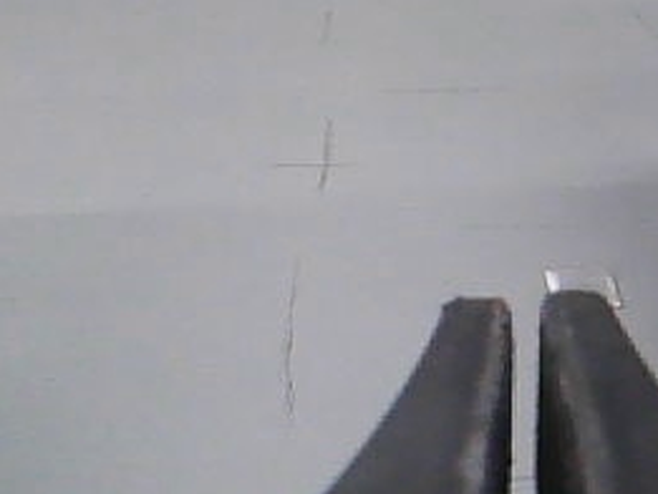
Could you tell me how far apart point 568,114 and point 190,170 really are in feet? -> roughly 2.7 feet
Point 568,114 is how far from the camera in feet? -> Somewhere near 8.9 feet.
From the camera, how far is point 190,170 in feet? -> Somewhere near 8.3 feet.
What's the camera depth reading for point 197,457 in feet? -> The camera is 5.7 feet from point 197,457.
